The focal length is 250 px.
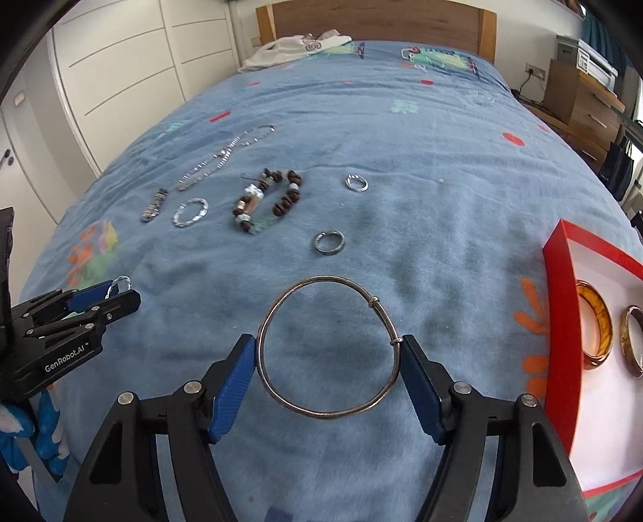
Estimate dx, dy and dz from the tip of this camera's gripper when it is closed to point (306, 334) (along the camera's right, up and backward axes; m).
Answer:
(-0.013, 0.002, -0.007)

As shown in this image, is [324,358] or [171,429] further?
[324,358]

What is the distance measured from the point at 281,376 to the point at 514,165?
34.3cm

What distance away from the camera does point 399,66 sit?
673mm

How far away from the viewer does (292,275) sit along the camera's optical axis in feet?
0.52

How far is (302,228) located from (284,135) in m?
0.18

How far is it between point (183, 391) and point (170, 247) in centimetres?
17.5

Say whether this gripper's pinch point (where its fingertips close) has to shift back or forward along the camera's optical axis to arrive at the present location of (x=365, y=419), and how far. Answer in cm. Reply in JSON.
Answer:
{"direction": "back", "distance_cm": 2.1}

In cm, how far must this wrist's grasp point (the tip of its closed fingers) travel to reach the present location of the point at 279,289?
4.8

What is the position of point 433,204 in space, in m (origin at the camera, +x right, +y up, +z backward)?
(0.086, 0.057, -0.183)

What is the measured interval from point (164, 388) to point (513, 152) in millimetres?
469

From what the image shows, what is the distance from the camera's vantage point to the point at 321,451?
3.98 inches

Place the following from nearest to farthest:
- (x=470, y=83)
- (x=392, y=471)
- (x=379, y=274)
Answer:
(x=392, y=471) → (x=379, y=274) → (x=470, y=83)

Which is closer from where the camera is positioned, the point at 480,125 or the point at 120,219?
the point at 120,219

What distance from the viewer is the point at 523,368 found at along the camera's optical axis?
4.18 inches

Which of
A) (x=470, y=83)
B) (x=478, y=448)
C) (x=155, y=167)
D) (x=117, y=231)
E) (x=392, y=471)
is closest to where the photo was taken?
(x=478, y=448)

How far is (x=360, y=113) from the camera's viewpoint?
31.7 cm

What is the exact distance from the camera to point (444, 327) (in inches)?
5.03

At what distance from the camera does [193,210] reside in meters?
0.22

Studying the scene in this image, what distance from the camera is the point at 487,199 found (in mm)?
187

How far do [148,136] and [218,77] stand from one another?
1.23 metres

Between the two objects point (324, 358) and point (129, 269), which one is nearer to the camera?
point (324, 358)

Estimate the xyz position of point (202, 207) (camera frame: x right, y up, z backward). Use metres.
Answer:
(-0.124, 0.066, -0.219)

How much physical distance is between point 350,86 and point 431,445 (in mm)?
611

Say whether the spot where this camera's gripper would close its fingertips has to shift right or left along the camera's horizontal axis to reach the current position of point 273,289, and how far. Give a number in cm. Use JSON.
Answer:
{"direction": "left", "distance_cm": 3.5}

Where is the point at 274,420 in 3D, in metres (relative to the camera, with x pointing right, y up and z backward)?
(-0.028, -0.077, -0.112)

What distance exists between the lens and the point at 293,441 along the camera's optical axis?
10.5cm
